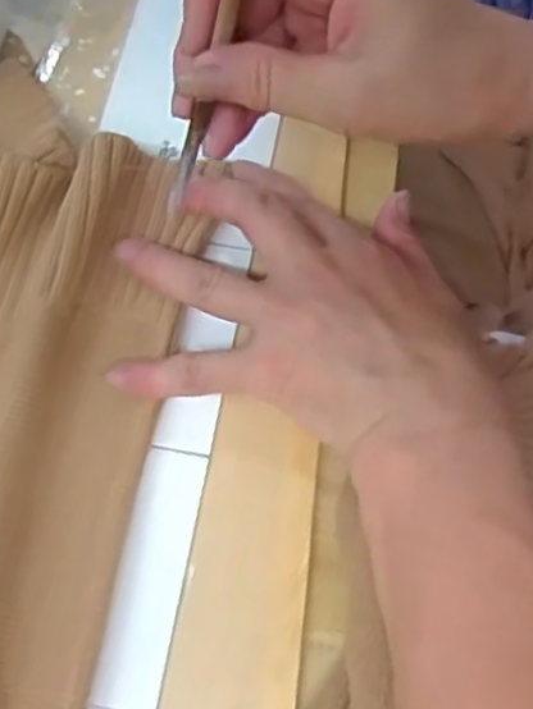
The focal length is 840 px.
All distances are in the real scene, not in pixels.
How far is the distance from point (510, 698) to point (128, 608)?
0.142 meters

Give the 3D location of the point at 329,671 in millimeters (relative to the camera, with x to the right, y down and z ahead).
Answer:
(22, 108, 303)

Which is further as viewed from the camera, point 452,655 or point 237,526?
point 237,526

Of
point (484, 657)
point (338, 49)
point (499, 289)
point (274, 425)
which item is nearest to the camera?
point (484, 657)

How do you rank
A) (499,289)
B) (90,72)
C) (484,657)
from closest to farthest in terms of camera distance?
(484,657) < (90,72) < (499,289)

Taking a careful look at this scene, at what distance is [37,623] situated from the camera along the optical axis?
29.5cm

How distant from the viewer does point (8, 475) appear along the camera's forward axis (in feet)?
0.996

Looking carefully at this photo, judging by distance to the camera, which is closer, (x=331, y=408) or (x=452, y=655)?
(x=452, y=655)

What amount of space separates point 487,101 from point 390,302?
0.079 metres

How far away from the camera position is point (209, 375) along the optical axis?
12.20 inches

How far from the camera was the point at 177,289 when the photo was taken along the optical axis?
32.6cm

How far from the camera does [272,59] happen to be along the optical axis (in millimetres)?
256

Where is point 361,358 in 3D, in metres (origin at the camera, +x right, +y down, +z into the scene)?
(0.033, 0.001, 0.290)

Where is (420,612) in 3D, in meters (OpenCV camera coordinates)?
(0.042, 0.070, 0.238)

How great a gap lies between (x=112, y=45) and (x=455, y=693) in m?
0.307

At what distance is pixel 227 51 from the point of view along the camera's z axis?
256 mm

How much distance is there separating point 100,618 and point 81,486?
0.046m

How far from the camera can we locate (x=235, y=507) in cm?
32.3

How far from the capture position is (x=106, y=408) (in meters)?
0.320

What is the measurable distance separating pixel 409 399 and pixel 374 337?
1.00 inches

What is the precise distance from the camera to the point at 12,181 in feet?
1.082

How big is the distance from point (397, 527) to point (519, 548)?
1.39 inches
